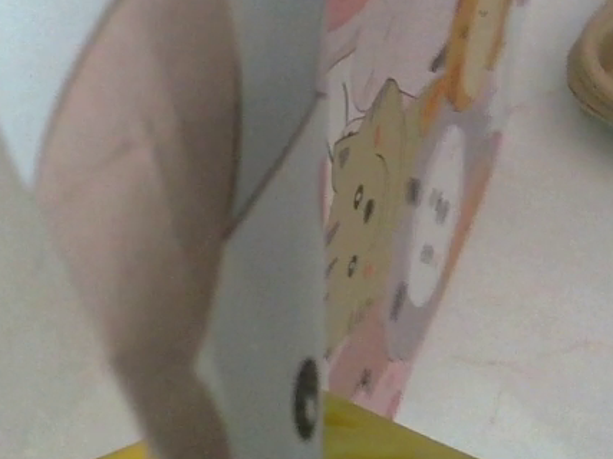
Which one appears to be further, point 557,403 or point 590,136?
point 590,136

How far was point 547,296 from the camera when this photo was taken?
14.54 inches

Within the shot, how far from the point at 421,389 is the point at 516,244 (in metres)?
0.115

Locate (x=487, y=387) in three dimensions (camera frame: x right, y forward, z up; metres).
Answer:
(0.114, 0.361, -0.100)

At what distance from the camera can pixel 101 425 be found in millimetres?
392

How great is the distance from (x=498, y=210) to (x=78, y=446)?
334mm

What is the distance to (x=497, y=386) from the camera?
360 millimetres

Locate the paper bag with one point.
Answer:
(425, 145)

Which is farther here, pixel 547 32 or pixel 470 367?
pixel 547 32

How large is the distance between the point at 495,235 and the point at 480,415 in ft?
0.382

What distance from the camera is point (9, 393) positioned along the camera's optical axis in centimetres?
40.6

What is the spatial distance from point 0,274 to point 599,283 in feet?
1.385

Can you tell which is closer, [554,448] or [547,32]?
[554,448]

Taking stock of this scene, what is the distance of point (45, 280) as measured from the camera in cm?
41.9

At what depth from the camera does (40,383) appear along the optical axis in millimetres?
405

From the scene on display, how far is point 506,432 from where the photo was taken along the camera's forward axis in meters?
0.353

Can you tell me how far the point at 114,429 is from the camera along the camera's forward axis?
390 millimetres

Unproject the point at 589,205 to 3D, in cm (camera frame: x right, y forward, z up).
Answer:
(18.8, 38.0, 1.6)
